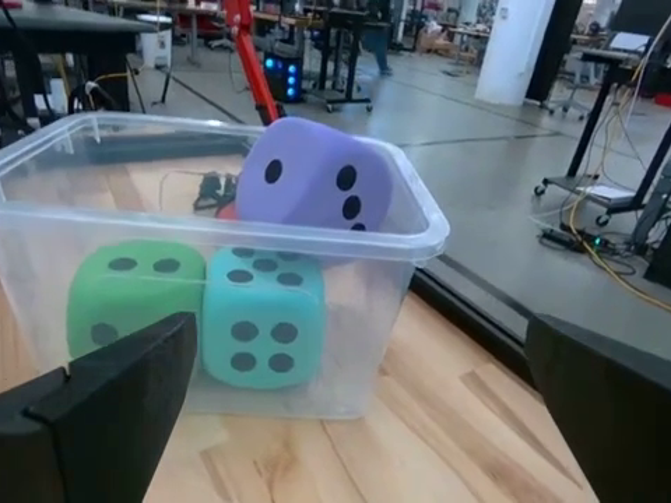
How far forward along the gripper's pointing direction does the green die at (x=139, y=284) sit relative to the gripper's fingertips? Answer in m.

That'd be 0.120 m.

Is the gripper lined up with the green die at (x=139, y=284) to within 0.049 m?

No.

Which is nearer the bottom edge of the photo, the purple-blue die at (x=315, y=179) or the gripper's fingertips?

The gripper's fingertips are closer to the bottom edge than the purple-blue die at (x=315, y=179).

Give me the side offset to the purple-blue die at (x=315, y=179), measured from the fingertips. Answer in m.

0.014 m left to line up with the purple-blue die at (x=315, y=179).

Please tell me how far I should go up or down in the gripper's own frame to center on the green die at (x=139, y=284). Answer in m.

For the arm to point straight at the green die at (x=139, y=284), its up/down shift in gripper coordinates is 0.042 m down.

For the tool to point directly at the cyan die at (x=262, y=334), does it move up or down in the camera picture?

Camera frame says down.

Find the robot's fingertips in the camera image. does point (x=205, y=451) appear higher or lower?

In the camera image, point (x=205, y=451) appears lower than the robot's fingertips.

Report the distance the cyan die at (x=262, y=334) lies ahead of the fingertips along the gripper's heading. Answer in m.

That'd be 0.131 m.

